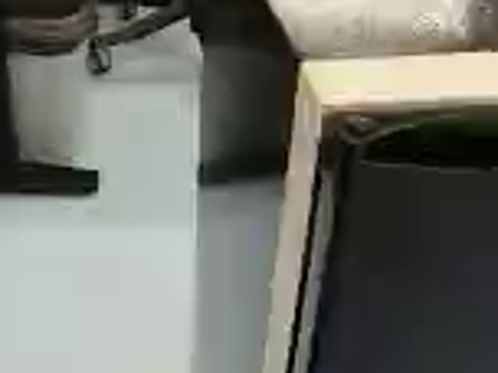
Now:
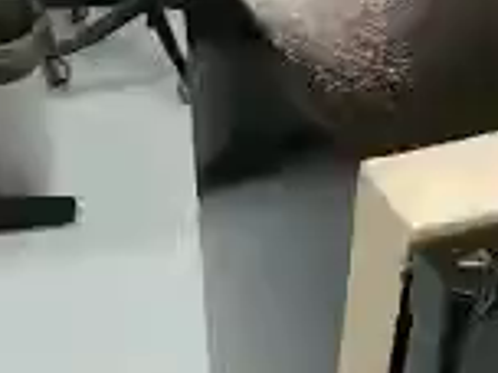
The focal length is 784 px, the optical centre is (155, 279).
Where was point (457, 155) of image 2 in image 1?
[385, 64]
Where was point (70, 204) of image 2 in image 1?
[93, 177]
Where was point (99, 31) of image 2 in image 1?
[144, 28]
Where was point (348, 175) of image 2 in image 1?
[295, 78]
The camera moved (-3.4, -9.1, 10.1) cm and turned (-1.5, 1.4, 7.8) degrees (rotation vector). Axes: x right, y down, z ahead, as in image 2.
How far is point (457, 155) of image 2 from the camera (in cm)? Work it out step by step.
In image 1: (385, 64)
Lens distortion: small
Corrected for the turn = (385, 64) rotated by (1.5, -1.4, -7.8) degrees = (334, 15)
Parallax in y = 15 − 155 = -140 px
Pixels from centre = 15 − 279 = -264 px
Depth = (focal length × move down − pixels from centre × move ahead) ÷ parallax = (784 × (-9.1) − (-264) × 10.1) ÷ (-140) = (-7134.4 − (-2666.4)) ÷ (-140) = -4468 ÷ (-140) = 31.9 cm
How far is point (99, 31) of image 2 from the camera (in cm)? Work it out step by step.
In image 1: (144, 28)
Lens distortion: small
Corrected for the turn = (144, 28) rotated by (1.5, -1.4, -7.8) degrees = (89, 10)
Parallax in y = 10 − 31 = -21 px
Pixels from centre = 10 − 279 = -269 px
Depth = (focal length × move down − pixels from centre × move ahead) ÷ parallax = (784 × (-9.1) − (-269) × 10.1) ÷ (-21) = (-7134.4 − (-2716.9)) ÷ (-21) = -4417.5 ÷ (-21) = 210.4 cm
